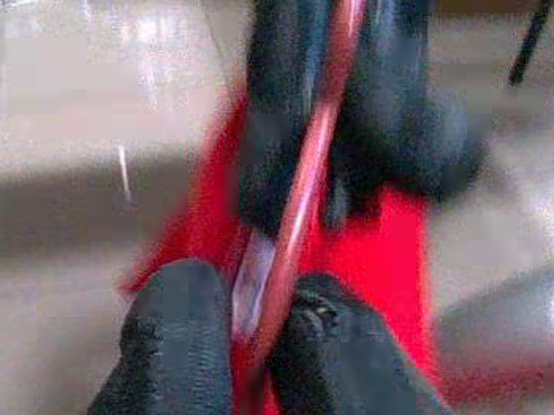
> If you measured from the camera, would the surface at <2, 412> or the surface at <350, 411> be closer?
the surface at <350, 411>
> i need the depth for the surface at <428, 407>
67 mm
> So is the surface at <320, 303> further from the camera than 50 mm, would you say?
yes
> Would you say the surface at <195, 325> is behind the surface at <545, 322>, depth-wise, from the camera's view?
no
> In this picture, how far from the camera is the surface at <380, 327>?
77 mm
> What's the as-the-crow-flies distance from the surface at <380, 327> to the surface at <195, 325>?
22 mm
